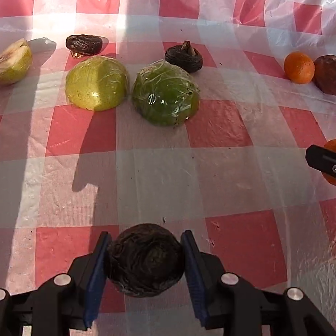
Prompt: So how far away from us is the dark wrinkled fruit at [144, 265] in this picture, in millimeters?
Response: 90

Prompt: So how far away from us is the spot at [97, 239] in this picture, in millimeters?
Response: 129

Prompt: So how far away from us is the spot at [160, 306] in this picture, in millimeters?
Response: 114

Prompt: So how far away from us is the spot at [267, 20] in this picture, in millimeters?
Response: 273

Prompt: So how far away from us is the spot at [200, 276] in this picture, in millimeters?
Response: 78

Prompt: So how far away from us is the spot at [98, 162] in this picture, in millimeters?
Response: 156

